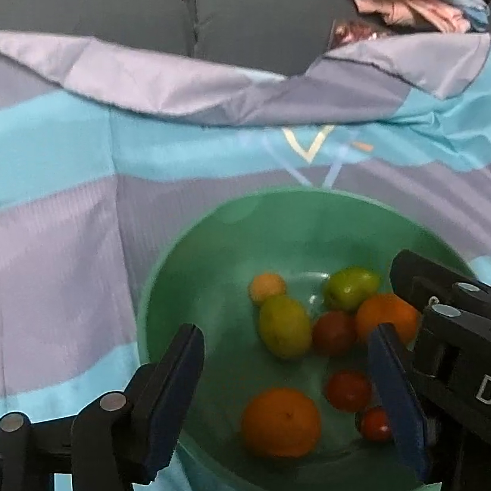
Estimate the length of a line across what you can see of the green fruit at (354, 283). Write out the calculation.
True size ~ 4.1 cm
Opposite edges: (327, 305), (371, 270)
Size in the image = sqrt((371 - 327)**2 + (305 - 270)**2) = 56 px
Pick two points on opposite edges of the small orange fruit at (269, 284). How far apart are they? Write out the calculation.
True size ~ 2.7 cm
Opposite edges: (249, 294), (283, 279)
Size in the image = sqrt((283 - 249)**2 + (294 - 279)**2) = 37 px
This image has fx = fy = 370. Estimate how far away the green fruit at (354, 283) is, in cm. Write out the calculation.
Depth = focal length * true size / size in the image = 370 * 4.1 / 56 = 27.1 cm
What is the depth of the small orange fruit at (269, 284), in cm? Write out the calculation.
Depth = focal length * true size / size in the image = 370 * 2.7 / 37 = 27.0 cm
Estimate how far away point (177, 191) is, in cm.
32.1
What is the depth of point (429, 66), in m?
0.497
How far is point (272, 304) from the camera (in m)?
0.237
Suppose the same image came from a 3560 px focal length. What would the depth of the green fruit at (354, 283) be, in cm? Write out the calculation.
Depth = focal length * true size / size in the image = 3560 * 4.1 / 56 = 260.6 cm
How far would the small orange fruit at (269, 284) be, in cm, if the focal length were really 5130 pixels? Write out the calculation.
Depth = focal length * true size / size in the image = 5130 * 2.7 / 37 = 374.4 cm
